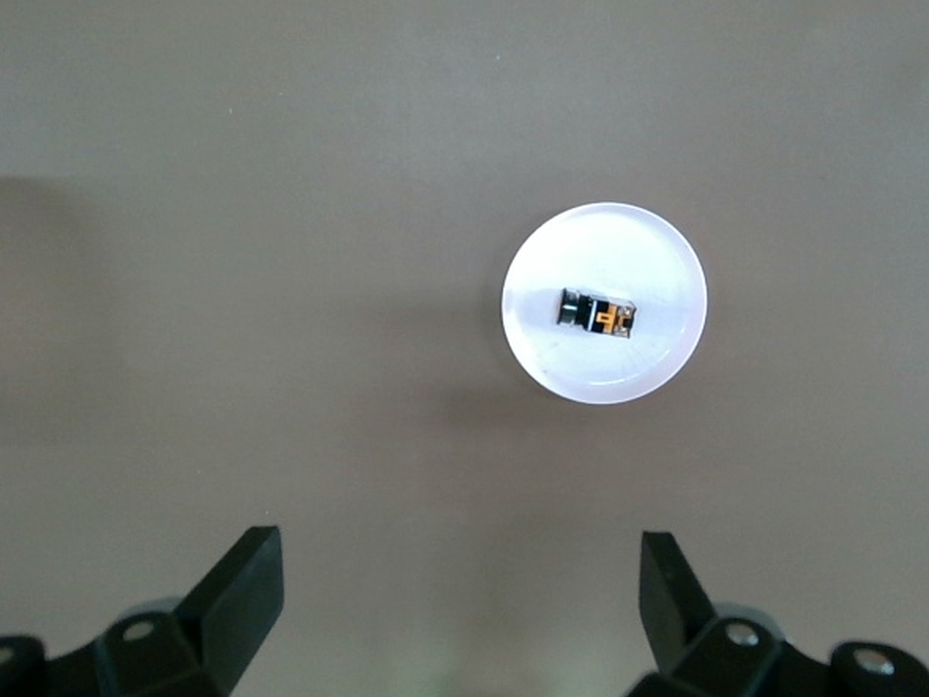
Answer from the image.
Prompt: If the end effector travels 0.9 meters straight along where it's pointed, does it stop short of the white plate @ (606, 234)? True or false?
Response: false

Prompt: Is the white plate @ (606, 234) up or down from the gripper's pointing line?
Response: up

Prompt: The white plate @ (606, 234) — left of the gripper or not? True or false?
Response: false

